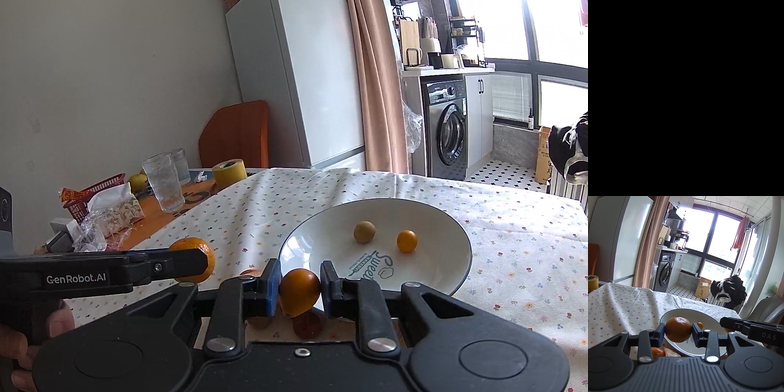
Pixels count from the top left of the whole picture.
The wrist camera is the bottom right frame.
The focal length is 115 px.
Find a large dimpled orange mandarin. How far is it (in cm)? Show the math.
Location: (678, 329)
Edges: (678, 316), (678, 343)
Size in pixels = 343 - 316 = 27 px
Actual size ≈ 3.3 cm
Distance = focal length × actual size / size in pixels = 115 × 3.3 / 27 = 14.1 cm
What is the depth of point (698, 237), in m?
2.596
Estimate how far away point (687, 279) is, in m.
2.894
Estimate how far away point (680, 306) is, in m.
0.485
